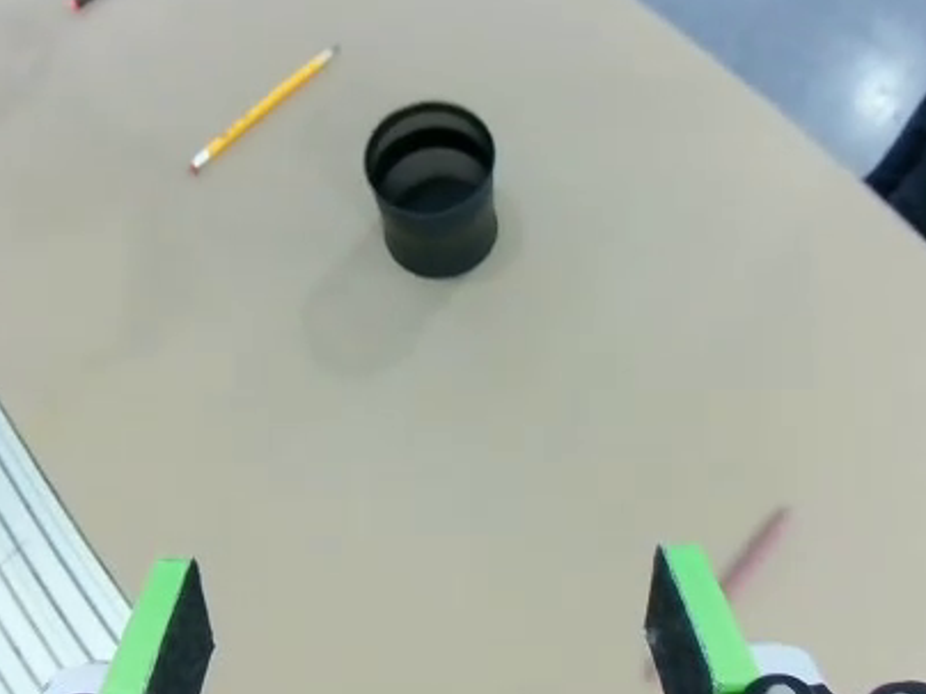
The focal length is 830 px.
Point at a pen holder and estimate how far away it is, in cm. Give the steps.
Position in the image: (432, 154)
Edge pixels: (428, 103), (433, 277)
Apparent size = √((433 − 428)² + (277 − 103)²) = 174 px
Physical size ≈ 12.1 cm
Distance = focal length × physical size ÷ apparent size = 830 × 12.1 ÷ 174 = 57.7 cm
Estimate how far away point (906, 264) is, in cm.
54.8
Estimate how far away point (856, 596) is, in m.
0.480
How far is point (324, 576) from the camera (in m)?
0.526
